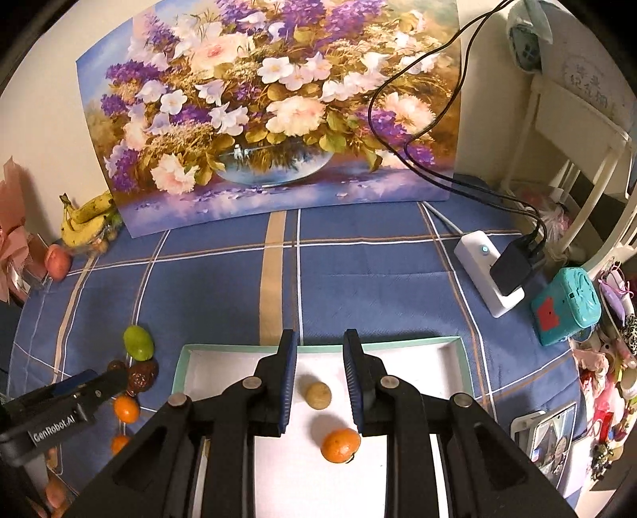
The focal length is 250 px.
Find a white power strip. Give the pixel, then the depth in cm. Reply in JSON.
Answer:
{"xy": [478, 263], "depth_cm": 25.5}

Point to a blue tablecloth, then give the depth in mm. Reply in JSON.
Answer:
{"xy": [358, 271], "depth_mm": 287}

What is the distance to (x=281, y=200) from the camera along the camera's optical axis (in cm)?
34.7

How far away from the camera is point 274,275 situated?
0.949 ft

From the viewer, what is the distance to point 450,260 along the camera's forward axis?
0.29 m

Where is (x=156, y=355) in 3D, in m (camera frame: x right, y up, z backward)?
(-0.198, -0.101, -0.241)

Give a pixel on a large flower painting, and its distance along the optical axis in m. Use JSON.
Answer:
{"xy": [271, 108], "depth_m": 0.253}

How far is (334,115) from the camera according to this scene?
264 millimetres

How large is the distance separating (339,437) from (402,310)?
0.488 feet

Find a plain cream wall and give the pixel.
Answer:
[36,100]

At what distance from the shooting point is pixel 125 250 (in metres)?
0.35

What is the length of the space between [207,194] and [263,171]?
0.10 meters

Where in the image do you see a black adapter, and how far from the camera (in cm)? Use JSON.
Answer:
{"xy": [514, 267], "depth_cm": 19.6}

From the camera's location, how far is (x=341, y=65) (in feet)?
0.71

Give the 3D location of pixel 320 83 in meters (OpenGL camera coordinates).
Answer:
(0.004, 0.233, -0.233)

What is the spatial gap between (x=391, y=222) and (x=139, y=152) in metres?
0.40

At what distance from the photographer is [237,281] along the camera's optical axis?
28.9cm

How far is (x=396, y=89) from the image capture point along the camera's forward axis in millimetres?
236

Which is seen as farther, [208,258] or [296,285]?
[208,258]

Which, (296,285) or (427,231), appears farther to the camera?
(427,231)

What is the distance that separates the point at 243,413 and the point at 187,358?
207mm

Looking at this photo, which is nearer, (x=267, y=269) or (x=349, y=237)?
(x=267, y=269)
